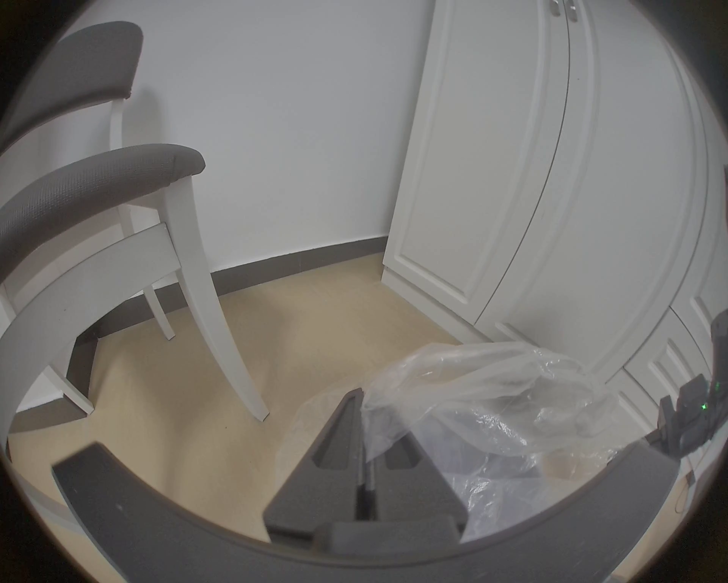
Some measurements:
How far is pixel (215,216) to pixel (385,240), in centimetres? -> 77.8 centimetres
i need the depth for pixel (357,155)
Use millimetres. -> 630 millimetres
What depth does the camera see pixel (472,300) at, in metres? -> 0.518 metres
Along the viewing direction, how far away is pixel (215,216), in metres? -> 0.453 metres
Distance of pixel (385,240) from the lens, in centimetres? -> 101.2 centimetres
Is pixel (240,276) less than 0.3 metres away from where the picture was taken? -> no
